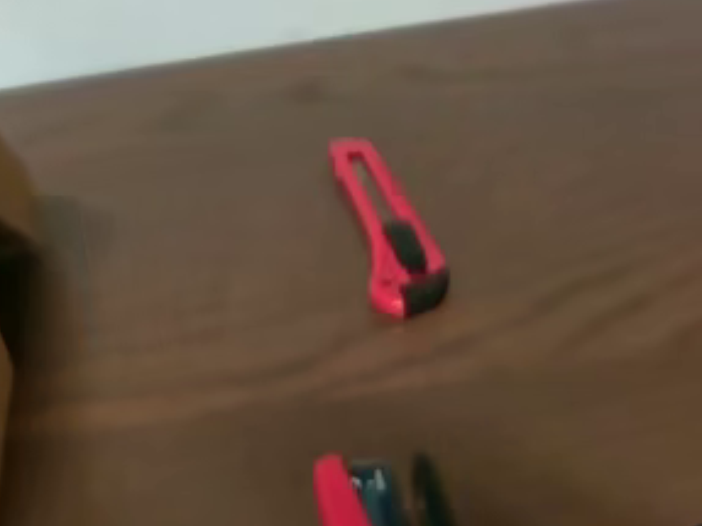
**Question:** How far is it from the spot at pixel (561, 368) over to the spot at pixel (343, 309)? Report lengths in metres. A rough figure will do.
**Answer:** ~0.09 m

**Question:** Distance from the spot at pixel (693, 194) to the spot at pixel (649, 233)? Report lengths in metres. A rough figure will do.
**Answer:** ~0.04 m

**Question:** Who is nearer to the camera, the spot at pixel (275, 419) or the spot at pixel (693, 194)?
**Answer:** The spot at pixel (275, 419)

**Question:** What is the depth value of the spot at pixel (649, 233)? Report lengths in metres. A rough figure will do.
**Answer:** ~0.40 m

